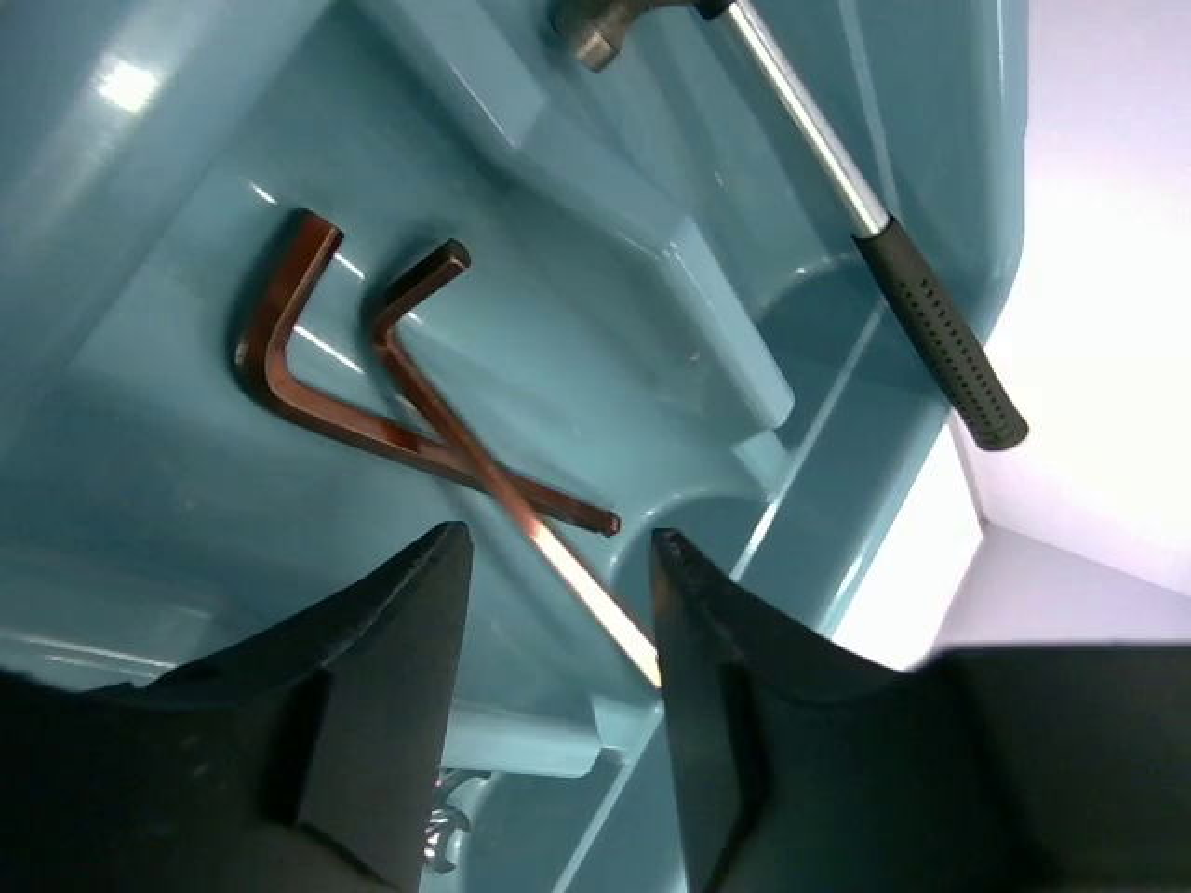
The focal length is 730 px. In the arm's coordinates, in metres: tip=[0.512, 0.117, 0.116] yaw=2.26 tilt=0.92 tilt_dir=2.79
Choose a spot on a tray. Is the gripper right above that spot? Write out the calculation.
Tray: at (170, 466)
Where the gripper would land: (369, 443)
Error right in the picture ≈ -0.046 m
Error up in the picture ≈ 0.009 m (measured parallel to the ground, though from here the point appears below the landing spot)
Picture right, in the arm's axes = (cos(yaw), sin(yaw)) = (cos(2.26), sin(2.26)) = (-0.636, 0.772)
Picture up, in the arm's axes = (-sin(yaw), cos(yaw)) = (-0.772, -0.636)
Move = error right × picture right + error up × picture up = -0.046 × (-0.636, 0.772) + 0.009 × (-0.772, -0.636) = (0.022, -0.041) m
Target = tip + move = (0.512, 0.117) + (0.022, -0.041) = (0.534, 0.076) m
Distance to move = √(0.022² + (-0.041)²) = 0.047 m
Lined up (within 0.02 m)? 0.047 ≥ 0.02, so no
